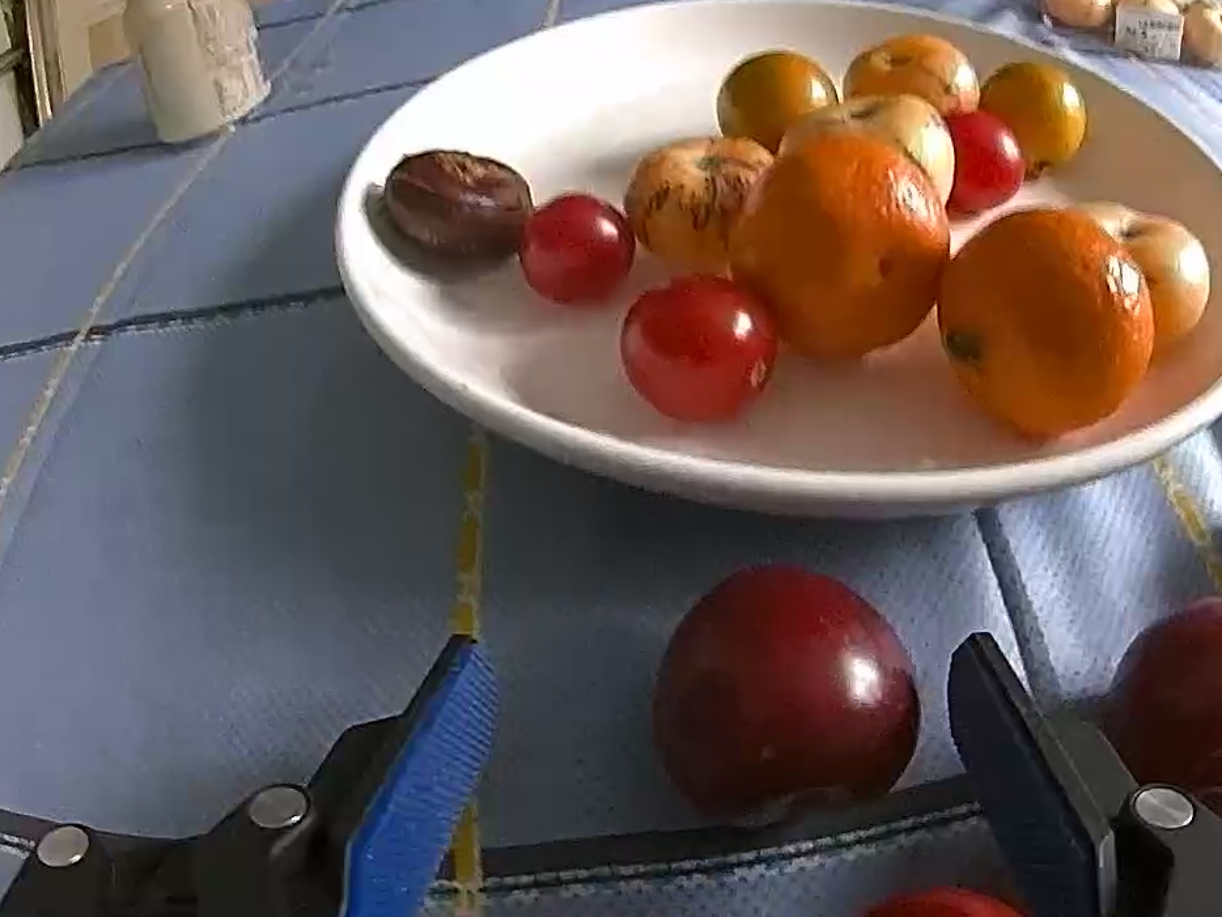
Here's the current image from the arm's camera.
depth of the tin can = 26.1cm
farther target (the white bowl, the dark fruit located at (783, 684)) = The white bowl
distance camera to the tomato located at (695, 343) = 15.3cm
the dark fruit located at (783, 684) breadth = 3.8cm
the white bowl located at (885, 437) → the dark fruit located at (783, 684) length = 7.4cm
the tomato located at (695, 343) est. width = 3.1cm
